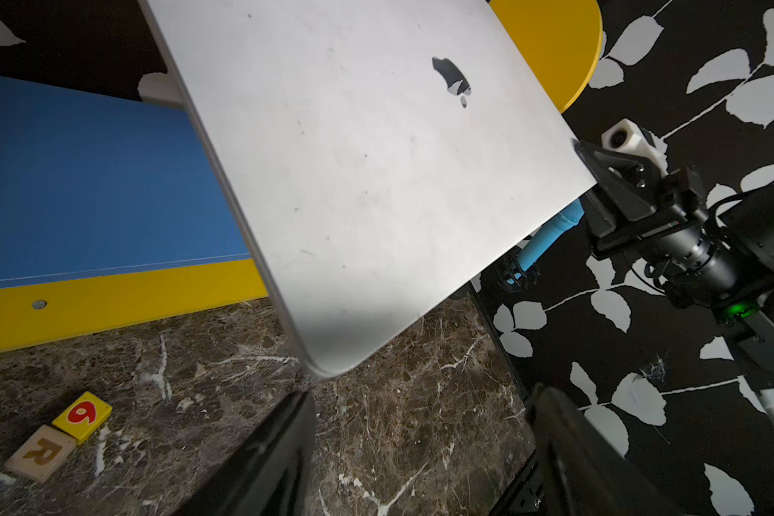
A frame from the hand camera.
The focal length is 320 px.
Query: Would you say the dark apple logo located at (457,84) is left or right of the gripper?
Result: right
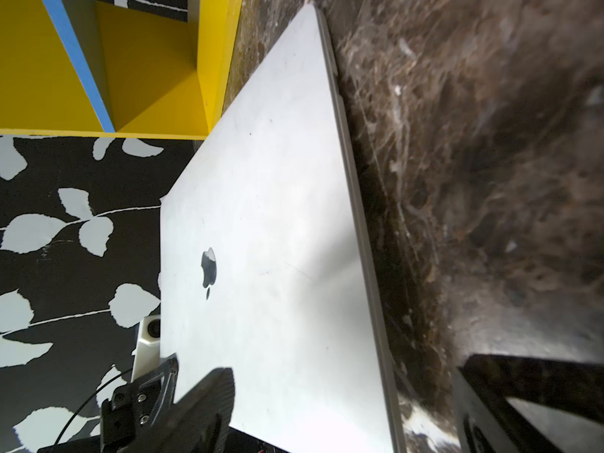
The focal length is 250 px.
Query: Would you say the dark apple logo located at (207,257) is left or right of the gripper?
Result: left
